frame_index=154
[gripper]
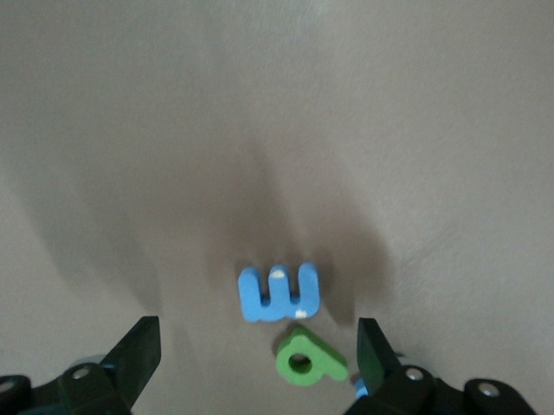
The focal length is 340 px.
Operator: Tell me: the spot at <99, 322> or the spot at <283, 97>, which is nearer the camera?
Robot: spot at <283, 97>
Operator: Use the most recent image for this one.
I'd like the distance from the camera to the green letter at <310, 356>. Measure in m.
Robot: 0.157
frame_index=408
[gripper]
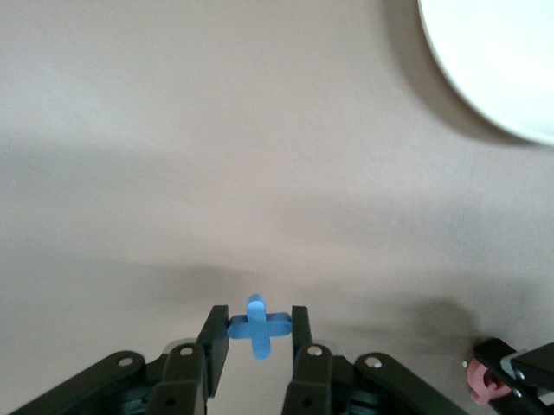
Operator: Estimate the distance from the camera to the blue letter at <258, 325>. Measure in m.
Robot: 0.150
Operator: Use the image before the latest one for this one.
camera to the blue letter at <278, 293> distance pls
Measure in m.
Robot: 0.153
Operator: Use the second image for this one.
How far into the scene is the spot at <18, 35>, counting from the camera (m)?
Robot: 0.195
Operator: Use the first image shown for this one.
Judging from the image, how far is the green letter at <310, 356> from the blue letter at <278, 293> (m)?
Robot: 0.035
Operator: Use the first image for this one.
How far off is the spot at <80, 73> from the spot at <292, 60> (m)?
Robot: 0.095
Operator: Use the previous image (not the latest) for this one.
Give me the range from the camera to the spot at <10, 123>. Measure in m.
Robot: 0.155
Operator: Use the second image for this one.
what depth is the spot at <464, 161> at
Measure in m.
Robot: 0.219
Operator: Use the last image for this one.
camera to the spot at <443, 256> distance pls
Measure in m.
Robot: 0.227
